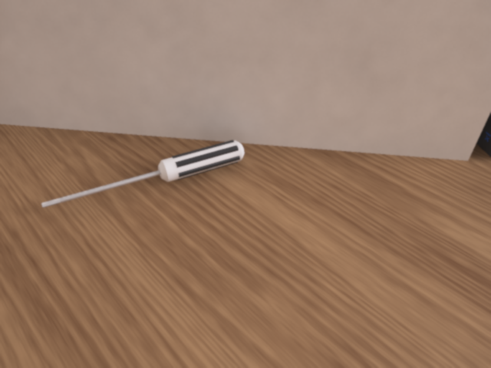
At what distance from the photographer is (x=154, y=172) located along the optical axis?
246 mm

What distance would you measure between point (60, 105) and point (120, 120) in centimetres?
4.6

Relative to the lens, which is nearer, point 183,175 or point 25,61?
point 183,175

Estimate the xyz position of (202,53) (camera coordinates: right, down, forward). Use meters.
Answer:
(-0.028, -0.085, 0.249)

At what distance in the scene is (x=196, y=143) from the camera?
288 mm

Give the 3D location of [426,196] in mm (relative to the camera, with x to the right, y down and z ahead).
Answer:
(114, 8, 242)

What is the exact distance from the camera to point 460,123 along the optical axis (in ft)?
0.837

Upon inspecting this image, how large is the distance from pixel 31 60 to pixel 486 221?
31.5 centimetres

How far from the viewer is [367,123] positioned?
10.41 inches

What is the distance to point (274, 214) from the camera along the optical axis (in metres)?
0.230

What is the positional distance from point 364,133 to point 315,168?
1.71 inches

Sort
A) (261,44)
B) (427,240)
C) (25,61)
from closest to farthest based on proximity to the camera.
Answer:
(427,240), (261,44), (25,61)

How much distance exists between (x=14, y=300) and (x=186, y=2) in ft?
0.615

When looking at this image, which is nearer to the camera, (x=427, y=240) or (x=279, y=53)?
(x=427, y=240)

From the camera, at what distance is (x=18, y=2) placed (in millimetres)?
244

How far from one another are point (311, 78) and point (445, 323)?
159 mm

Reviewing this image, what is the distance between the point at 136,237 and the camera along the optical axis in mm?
215

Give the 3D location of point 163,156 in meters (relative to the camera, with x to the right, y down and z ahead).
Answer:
(-0.059, -0.020, 0.276)

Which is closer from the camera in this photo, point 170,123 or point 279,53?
point 279,53

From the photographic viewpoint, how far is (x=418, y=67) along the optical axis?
0.236 metres

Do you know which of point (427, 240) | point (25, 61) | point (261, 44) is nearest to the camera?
point (427, 240)

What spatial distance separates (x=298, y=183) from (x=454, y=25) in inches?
5.04

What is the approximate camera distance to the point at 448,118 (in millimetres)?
254
